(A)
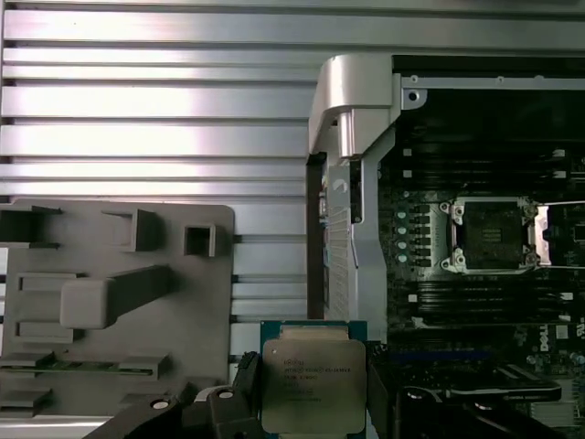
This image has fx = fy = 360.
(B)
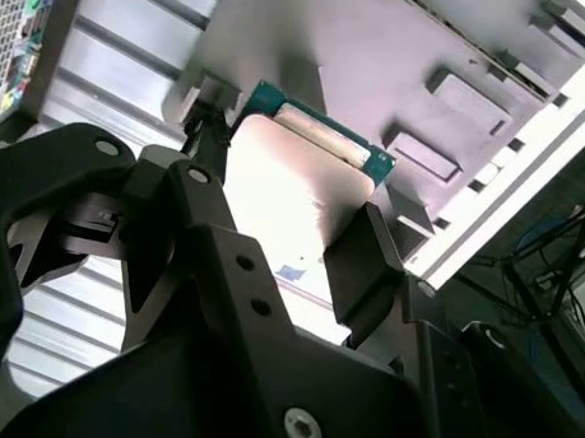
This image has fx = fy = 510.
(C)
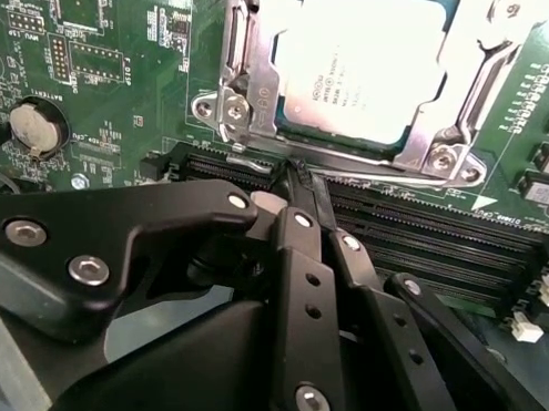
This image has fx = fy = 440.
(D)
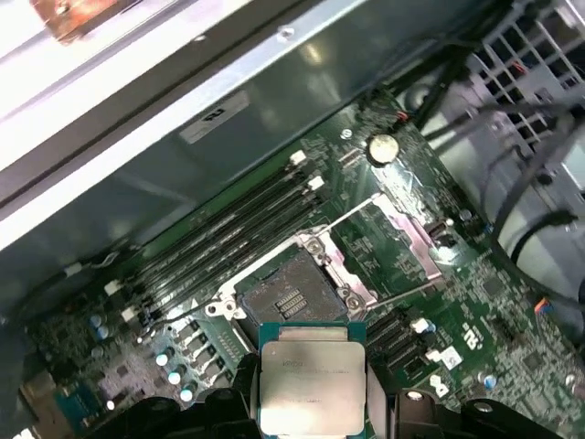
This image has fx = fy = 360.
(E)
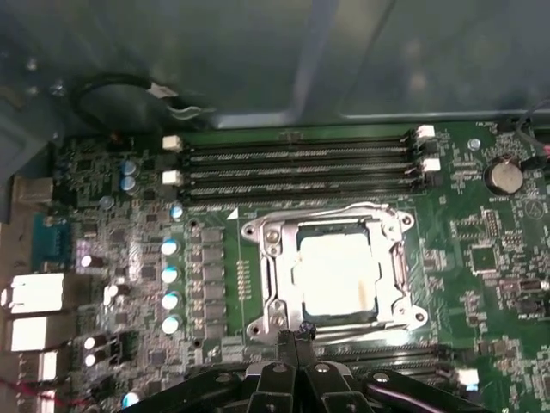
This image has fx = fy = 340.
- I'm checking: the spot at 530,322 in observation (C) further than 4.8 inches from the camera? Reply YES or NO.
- YES
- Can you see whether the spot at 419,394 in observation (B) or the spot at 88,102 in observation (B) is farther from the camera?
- The spot at 88,102 in observation (B) is deeper.
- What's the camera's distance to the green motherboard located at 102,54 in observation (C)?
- I'd say 6 inches.
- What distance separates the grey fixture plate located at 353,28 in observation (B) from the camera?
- 13 inches.
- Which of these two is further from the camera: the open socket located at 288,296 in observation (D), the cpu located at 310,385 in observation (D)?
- The open socket is more distant.
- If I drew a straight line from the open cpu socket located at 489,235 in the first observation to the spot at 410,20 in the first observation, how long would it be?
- I get 9 inches.
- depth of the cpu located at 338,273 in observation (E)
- Its depth is about 8 inches.
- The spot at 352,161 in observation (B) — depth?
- Roughly 6 inches.
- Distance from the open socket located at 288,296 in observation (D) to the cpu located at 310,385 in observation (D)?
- About 4 inches, straight-line.
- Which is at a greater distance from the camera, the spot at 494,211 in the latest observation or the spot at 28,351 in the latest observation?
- The more distant is the spot at 494,211 in the latest observation.
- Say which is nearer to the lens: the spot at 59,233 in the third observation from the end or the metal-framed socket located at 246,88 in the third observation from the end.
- That's the spot at 59,233 in the third observation from the end.
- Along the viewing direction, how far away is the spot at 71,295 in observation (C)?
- 3 inches from the camera.
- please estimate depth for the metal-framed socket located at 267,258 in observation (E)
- 8 inches, roughly.
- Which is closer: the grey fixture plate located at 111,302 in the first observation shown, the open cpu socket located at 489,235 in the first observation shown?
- It looks like the grey fixture plate is nearer.
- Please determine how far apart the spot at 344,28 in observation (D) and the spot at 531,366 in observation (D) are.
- My estimate is 10 inches.
